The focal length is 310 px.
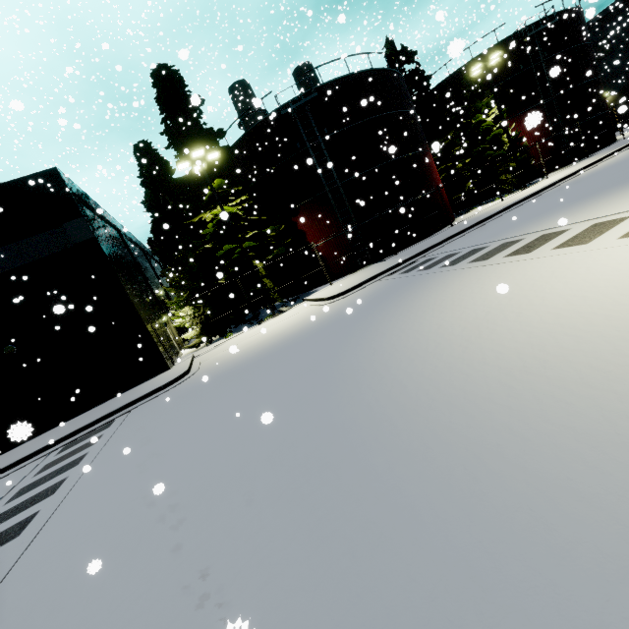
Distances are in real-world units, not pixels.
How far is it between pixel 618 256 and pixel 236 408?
830 centimetres

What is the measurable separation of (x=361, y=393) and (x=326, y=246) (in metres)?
18.9

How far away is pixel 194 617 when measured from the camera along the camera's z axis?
9.02 ft

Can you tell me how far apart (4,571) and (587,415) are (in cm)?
834

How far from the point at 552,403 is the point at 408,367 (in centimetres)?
232

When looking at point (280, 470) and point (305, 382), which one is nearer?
point (280, 470)

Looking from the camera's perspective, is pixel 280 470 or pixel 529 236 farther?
pixel 529 236

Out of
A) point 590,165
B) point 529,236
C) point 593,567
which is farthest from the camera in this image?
point 590,165

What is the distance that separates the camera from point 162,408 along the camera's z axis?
10.4 meters

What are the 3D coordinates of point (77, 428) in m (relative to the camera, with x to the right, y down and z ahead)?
(-9.21, 4.40, 12.20)

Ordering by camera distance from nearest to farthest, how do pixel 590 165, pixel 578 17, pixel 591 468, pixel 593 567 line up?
pixel 593 567 → pixel 591 468 → pixel 590 165 → pixel 578 17

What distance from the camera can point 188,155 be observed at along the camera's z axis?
2038 cm

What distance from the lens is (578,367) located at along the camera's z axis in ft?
11.7

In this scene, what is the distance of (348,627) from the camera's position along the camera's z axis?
215 centimetres

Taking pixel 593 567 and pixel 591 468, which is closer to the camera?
pixel 593 567

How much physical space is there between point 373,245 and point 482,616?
2204 cm

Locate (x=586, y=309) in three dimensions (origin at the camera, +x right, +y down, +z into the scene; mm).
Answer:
(4017, -80, 4648)

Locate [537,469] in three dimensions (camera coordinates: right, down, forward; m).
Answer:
(1.86, 1.30, 2.63)

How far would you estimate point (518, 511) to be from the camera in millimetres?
2381

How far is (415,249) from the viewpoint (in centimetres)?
2027

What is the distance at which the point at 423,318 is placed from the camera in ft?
24.2

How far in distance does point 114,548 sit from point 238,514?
1.99 meters

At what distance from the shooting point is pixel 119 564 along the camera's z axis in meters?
3.87
